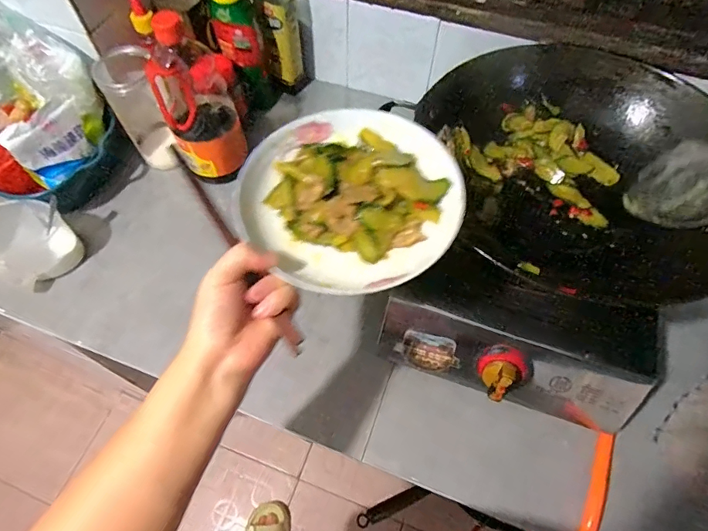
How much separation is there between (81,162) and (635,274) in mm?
726

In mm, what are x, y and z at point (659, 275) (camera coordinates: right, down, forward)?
(327, 11, 472)

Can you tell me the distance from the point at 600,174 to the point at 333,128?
344mm

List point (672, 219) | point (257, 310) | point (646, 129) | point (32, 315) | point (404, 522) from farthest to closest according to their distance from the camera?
point (404, 522), point (32, 315), point (646, 129), point (672, 219), point (257, 310)

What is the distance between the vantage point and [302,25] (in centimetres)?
71.9

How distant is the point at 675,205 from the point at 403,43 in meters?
0.463

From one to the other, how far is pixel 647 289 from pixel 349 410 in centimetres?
36.3

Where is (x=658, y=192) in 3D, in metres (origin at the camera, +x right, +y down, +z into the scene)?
(0.331, -0.080, 0.481)

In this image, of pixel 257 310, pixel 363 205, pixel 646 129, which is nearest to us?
pixel 257 310

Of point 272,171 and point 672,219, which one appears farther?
point 672,219

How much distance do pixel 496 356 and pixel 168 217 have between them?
1.643ft

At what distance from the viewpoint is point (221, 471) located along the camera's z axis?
113.6 centimetres

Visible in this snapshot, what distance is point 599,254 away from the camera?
1.631ft

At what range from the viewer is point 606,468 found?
0.494 meters

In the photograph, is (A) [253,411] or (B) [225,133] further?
(B) [225,133]

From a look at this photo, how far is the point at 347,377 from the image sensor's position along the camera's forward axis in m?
0.557

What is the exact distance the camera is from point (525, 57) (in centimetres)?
55.4

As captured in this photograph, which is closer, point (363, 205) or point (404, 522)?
point (363, 205)

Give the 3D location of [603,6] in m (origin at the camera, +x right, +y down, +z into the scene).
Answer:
(0.343, -0.357, 0.607)

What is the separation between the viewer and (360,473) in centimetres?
118.8

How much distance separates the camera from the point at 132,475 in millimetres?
303

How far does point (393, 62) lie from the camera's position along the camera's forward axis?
2.419 ft

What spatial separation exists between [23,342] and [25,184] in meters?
0.996
